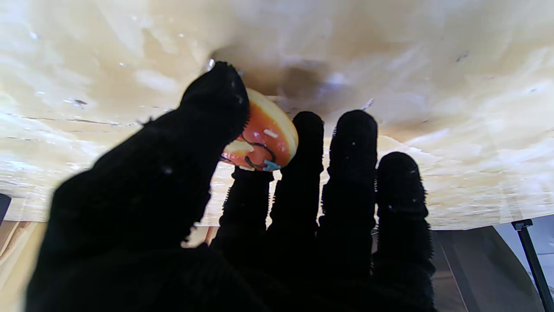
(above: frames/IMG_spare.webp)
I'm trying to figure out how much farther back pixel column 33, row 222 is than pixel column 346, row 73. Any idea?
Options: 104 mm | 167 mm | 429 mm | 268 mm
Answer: 429 mm
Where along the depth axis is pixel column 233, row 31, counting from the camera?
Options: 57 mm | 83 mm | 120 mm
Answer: 83 mm
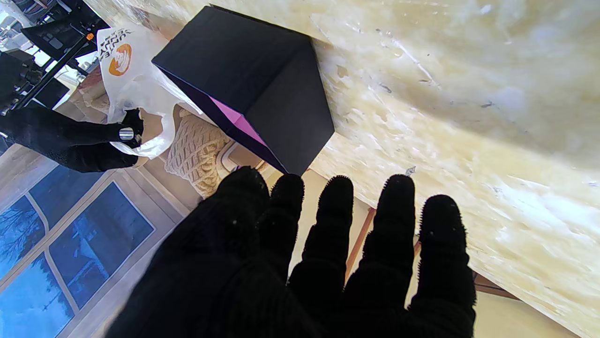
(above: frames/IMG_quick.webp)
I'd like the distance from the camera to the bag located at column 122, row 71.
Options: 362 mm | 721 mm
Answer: 362 mm
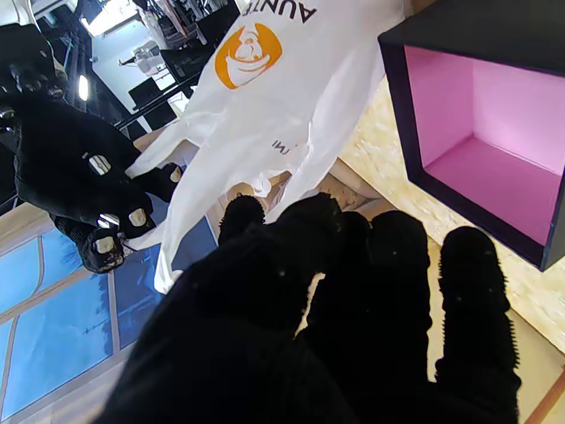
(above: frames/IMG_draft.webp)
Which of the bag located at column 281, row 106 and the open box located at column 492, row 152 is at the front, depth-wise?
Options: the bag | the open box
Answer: the bag
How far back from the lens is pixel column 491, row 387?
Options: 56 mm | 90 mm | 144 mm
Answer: 90 mm
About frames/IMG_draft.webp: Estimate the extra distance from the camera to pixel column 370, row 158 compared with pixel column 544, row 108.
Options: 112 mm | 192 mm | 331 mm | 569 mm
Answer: 331 mm
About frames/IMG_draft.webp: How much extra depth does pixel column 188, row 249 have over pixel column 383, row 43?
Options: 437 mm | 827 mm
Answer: 437 mm
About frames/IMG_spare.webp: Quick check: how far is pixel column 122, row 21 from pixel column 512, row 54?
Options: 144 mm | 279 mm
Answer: 144 mm
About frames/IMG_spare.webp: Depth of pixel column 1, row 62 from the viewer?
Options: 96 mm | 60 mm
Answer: 96 mm
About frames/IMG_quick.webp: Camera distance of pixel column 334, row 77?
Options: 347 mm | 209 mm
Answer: 209 mm
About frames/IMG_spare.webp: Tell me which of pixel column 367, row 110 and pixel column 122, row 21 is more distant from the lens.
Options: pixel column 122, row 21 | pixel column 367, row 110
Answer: pixel column 367, row 110
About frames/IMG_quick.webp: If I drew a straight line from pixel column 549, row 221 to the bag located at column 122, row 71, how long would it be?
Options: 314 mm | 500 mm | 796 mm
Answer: 500 mm
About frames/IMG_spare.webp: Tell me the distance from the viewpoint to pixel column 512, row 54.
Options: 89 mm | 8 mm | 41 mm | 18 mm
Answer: 89 mm
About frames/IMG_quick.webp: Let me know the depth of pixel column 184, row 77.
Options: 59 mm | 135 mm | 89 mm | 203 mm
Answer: 203 mm
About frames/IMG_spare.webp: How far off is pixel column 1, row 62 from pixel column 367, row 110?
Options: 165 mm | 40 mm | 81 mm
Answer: 165 mm
